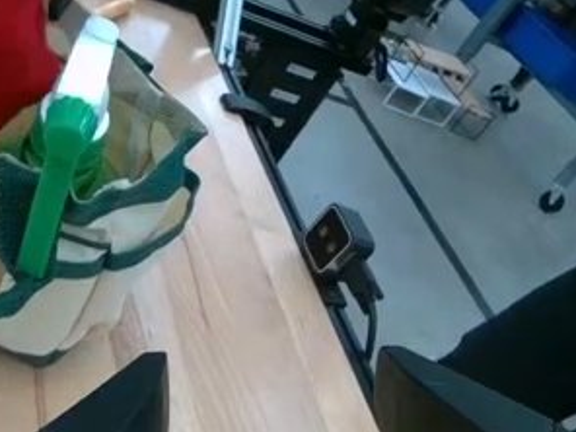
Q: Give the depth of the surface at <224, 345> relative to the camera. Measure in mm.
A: 409 millimeters
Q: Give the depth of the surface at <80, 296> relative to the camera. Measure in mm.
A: 273 millimeters
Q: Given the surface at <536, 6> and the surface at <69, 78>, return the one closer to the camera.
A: the surface at <69, 78>
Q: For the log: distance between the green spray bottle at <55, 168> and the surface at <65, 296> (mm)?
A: 89 millimeters
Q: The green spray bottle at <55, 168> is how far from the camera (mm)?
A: 201 millimeters
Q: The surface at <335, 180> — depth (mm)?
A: 2778 millimeters
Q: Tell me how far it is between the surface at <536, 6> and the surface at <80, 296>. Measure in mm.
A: 4295 millimeters
